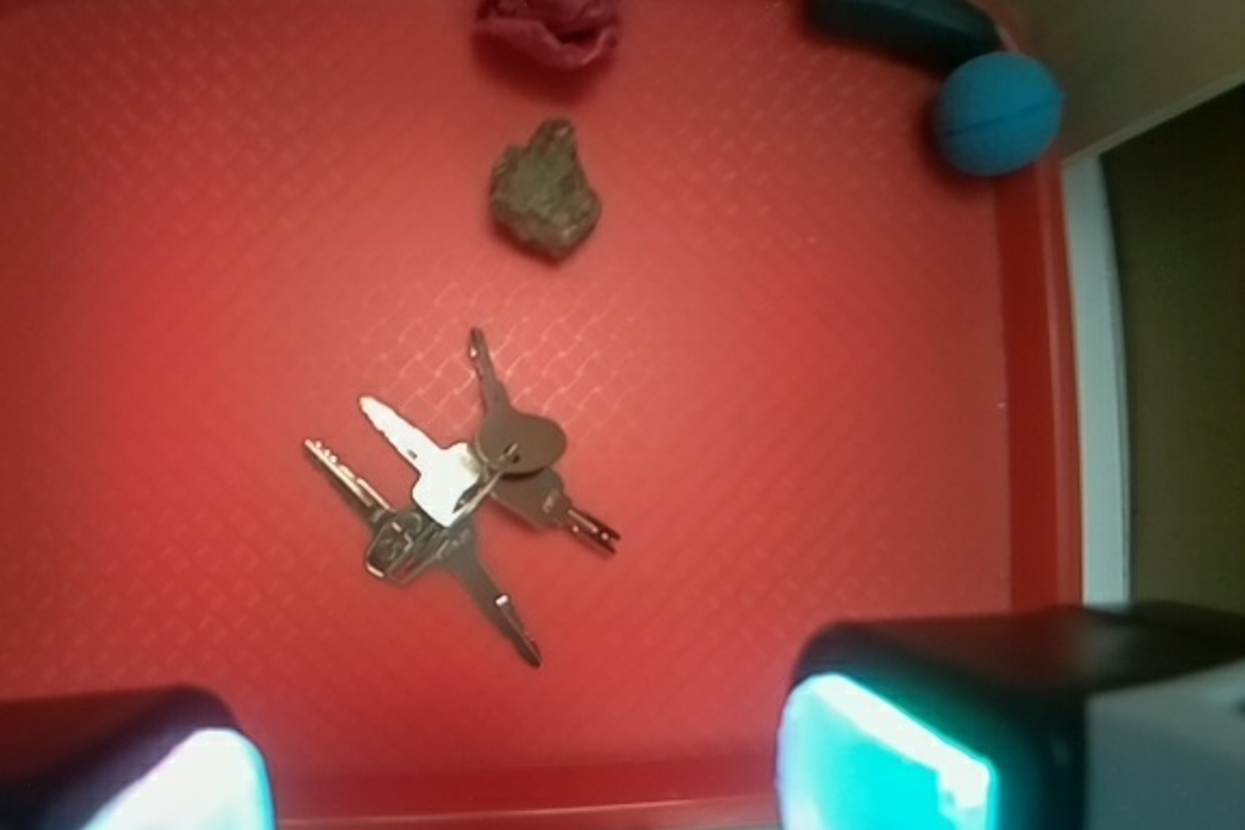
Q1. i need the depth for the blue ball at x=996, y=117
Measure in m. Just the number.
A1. 0.220

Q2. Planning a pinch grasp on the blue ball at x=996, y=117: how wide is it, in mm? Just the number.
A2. 40

